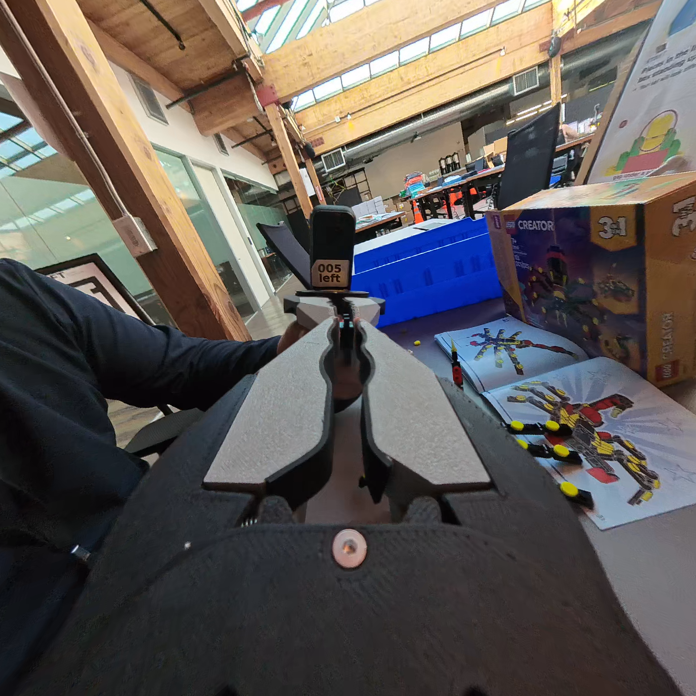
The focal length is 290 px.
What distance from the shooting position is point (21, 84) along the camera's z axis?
0.825m

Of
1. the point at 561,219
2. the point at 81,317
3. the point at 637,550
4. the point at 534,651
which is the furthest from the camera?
the point at 81,317

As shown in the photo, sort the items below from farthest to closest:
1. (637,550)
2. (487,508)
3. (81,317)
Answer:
(81,317) > (637,550) > (487,508)

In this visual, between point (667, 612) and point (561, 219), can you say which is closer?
point (667, 612)

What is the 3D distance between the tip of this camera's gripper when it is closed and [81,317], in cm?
37.3

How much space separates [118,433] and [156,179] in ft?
6.439

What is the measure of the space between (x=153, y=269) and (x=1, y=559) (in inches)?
39.14

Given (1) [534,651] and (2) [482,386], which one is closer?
(1) [534,651]

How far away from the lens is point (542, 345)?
0.294 metres

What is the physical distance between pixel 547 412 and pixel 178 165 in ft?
16.894

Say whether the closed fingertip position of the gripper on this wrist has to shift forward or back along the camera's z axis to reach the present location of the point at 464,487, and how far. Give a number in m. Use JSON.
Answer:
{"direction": "back", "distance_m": 0.089}

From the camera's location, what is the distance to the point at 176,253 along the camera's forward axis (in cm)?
100.3

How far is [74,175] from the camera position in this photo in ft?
7.787

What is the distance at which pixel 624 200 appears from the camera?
183 mm

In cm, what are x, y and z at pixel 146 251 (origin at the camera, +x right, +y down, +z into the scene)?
(-65.0, -31.1, 94.1)

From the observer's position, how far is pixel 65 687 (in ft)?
0.127

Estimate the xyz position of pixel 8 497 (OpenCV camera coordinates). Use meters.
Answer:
(-0.287, 0.126, 0.247)

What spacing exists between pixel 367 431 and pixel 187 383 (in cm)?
40.8

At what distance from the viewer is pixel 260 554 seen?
49 mm

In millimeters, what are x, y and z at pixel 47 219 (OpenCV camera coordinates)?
(-2141, -915, 2079)

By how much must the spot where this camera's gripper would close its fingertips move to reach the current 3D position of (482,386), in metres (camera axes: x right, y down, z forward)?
(0.129, 0.051, 0.126)

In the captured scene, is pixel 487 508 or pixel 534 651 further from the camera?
pixel 487 508

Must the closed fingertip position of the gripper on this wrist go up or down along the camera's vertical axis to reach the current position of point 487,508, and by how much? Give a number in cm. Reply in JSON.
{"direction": "down", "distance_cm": 4.7}

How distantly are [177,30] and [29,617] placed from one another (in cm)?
526.4

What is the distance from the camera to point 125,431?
85.26 inches

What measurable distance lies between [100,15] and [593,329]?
4.962 m

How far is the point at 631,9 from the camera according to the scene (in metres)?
4.674
